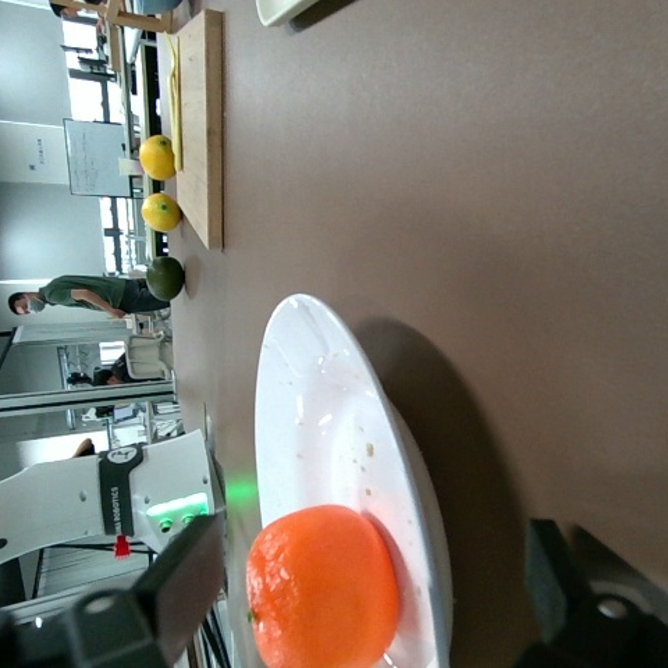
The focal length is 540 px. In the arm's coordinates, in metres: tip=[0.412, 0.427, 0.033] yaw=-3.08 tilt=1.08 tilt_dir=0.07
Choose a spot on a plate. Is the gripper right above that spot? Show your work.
Plate: at (334, 444)
Spot straight below the gripper: (430, 518)
Offset right in the image ≈ -0.115 m
Offset up in the image ≈ -0.010 m, ignoring height (the point only appears above the landing spot because of the viewpoint)
Image right, in the arm's axes = (cos(yaw), sin(yaw)) = (cos(-3.08), sin(-3.08)) = (-0.998, -0.062)
Image up, in the arm's axes = (-sin(yaw), cos(yaw)) = (0.062, -0.998)
Move = offset right × image right + offset up × image up = -0.115 × (-0.998, -0.062) + (-0.010) × (0.062, -0.998) = (0.114, 0.017) m
Target = tip + move = (0.412, 0.427) + (0.114, 0.017) = (0.526, 0.444) m
Distance to move = √(0.114² + 0.017²) = 0.115 m
Lined up (within 0.02 m)? 0.115 ≥ 0.02, so no
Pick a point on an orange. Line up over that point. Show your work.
Orange: at (322, 590)
Spot straight below the gripper: (430, 518)
Offset right in the image ≈ -0.043 m
Offset up in the image ≈ -0.041 m
Image right, in the arm's axes = (cos(yaw), sin(yaw)) = (cos(-3.08), sin(-3.08)) = (-0.998, -0.062)
Image up, in the arm's axes = (-sin(yaw), cos(yaw)) = (0.062, -0.998)
Move = offset right × image right + offset up × image up = -0.043 × (-0.998, -0.062) + (-0.041) × (0.062, -0.998) = (0.040, 0.044) m
Target = tip + move = (0.412, 0.427) + (0.040, 0.044) = (0.452, 0.471) m
Distance to move = √(0.040² + 0.044²) = 0.059 m
Lined up before moving (within 0.02 m)? 0.059 ≥ 0.02, so no
